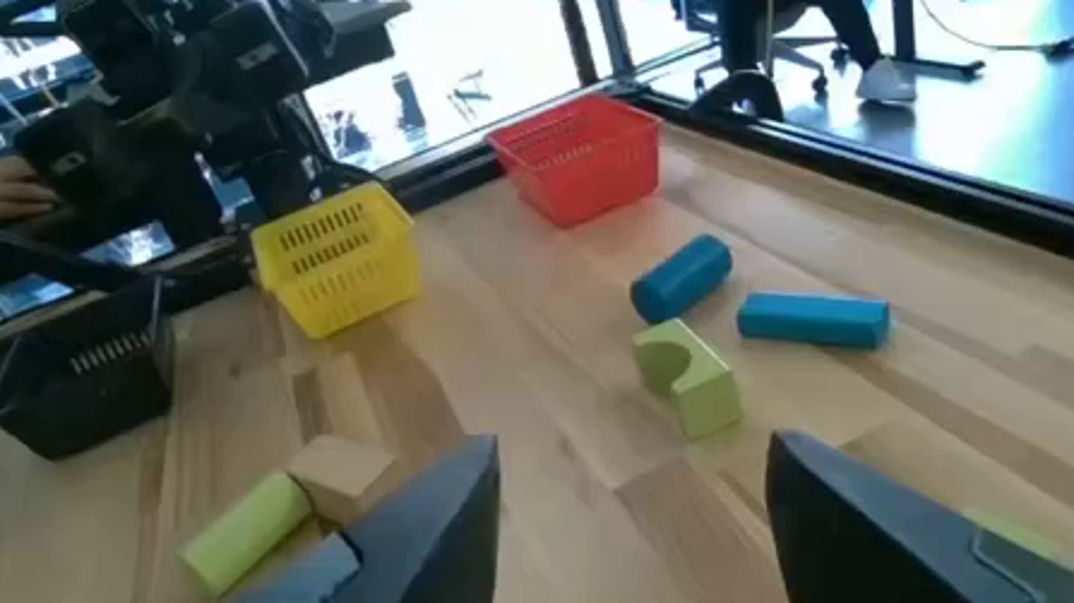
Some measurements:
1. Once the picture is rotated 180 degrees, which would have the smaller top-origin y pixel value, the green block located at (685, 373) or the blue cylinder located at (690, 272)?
The green block
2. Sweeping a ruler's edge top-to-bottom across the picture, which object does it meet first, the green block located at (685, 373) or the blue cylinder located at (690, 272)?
The blue cylinder
